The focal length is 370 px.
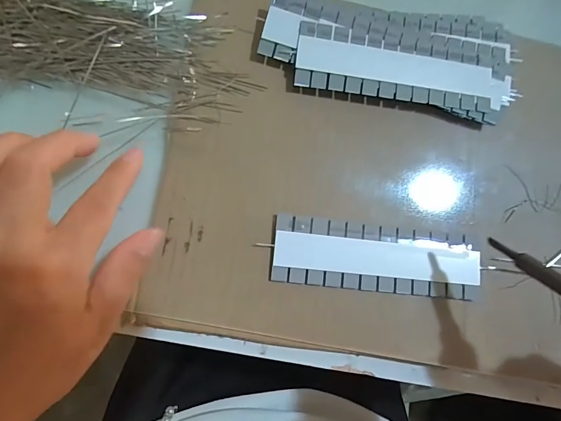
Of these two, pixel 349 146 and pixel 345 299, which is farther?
pixel 349 146

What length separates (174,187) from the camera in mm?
219

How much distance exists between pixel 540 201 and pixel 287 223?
166 mm

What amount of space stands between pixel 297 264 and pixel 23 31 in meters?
0.212

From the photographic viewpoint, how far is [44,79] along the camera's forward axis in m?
0.218

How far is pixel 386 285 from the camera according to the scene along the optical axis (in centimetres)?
22.2

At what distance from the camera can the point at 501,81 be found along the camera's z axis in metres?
0.243

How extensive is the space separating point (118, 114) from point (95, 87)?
22 millimetres

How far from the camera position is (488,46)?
0.248 meters

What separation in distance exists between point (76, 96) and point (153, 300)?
128 mm

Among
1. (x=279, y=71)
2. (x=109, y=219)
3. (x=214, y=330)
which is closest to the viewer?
(x=109, y=219)

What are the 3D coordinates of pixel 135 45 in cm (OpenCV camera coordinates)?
(-8.7, -10.0, 22.3)

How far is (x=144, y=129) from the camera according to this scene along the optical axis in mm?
221

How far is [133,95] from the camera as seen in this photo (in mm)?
222

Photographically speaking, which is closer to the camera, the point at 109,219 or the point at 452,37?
the point at 109,219

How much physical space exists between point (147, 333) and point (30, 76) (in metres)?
0.165

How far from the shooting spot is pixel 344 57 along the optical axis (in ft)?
0.758

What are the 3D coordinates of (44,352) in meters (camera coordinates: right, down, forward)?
(-0.107, 0.064, 0.167)

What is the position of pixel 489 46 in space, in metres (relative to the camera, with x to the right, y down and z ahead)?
(0.140, -0.110, 0.248)

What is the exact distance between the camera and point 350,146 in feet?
0.809

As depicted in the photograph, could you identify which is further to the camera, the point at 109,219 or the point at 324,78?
the point at 324,78

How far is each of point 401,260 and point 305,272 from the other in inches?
2.34

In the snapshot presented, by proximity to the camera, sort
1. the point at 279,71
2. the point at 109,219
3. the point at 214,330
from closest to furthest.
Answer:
1. the point at 109,219
2. the point at 214,330
3. the point at 279,71
